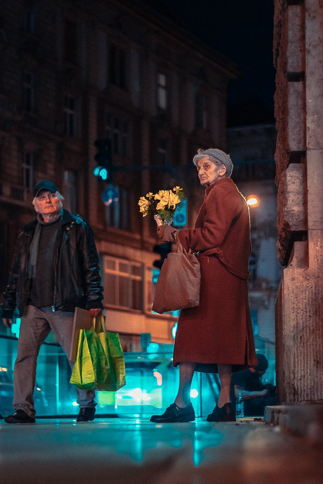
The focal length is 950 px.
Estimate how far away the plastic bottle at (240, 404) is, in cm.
1057.0
